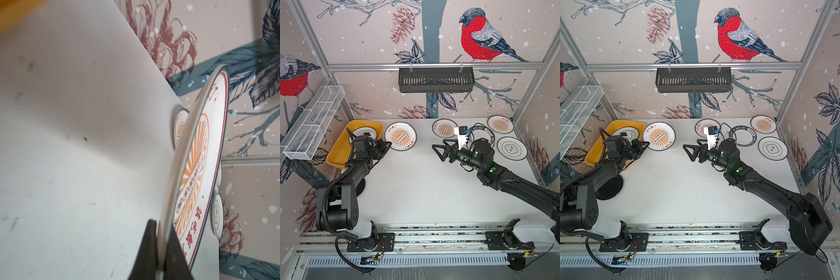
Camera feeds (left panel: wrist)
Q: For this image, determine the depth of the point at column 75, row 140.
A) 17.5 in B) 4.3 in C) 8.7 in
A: C
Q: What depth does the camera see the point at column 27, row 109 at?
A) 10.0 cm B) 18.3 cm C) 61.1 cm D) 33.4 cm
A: B
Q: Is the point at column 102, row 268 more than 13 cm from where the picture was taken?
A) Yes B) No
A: A
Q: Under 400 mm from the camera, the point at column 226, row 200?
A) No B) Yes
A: A
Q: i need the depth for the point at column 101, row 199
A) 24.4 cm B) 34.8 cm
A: A
